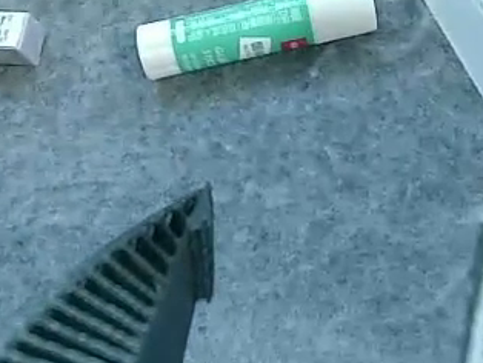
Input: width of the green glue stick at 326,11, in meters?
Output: about 0.018 meters
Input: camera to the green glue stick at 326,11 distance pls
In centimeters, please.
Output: about 22.4 centimeters
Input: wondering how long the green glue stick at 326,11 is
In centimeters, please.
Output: about 7.7 centimeters
